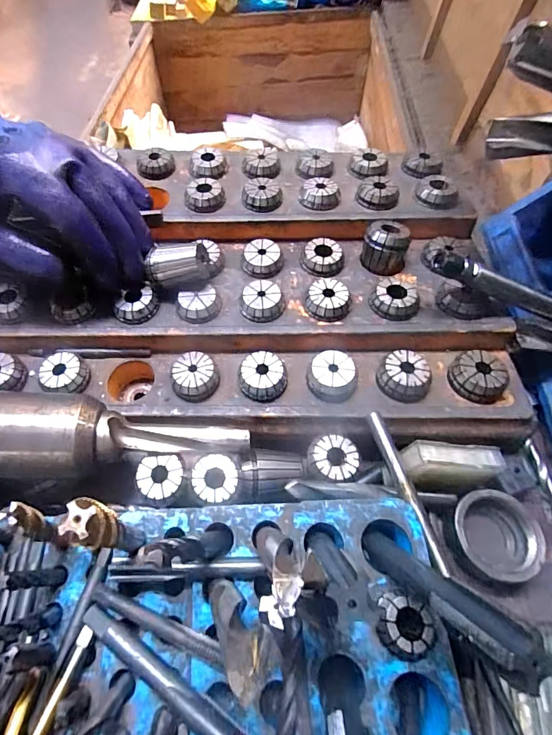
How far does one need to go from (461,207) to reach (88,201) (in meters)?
0.27

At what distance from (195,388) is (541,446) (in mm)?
242

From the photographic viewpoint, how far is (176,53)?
955 mm

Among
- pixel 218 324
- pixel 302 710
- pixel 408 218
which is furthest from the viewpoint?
pixel 408 218

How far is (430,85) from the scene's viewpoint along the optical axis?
69.4 cm

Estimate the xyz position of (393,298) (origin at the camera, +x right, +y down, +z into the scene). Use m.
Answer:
(0.076, -0.049, 0.282)

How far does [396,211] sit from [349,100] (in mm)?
944

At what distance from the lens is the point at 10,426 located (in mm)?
226

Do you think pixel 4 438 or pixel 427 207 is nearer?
pixel 4 438

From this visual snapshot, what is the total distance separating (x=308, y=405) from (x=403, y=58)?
0.82 meters

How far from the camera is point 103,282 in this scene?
0.27m

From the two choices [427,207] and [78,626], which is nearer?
[78,626]

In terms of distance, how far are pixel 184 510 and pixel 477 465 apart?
0.561 ft

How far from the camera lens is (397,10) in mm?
854

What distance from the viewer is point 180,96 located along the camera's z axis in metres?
1.05

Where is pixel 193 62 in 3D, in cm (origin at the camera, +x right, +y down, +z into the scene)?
(-21.8, -79.5, 97.0)

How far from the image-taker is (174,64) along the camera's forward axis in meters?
0.98

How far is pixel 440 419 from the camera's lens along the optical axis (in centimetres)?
27.3

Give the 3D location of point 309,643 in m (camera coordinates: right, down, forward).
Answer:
(0.013, 0.125, 0.209)

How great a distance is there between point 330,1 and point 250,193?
0.92m

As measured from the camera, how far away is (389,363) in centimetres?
27.3

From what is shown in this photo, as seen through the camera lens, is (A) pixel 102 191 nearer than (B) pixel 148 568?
No

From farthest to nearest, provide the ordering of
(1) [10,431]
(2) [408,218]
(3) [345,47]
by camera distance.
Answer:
(3) [345,47], (2) [408,218], (1) [10,431]
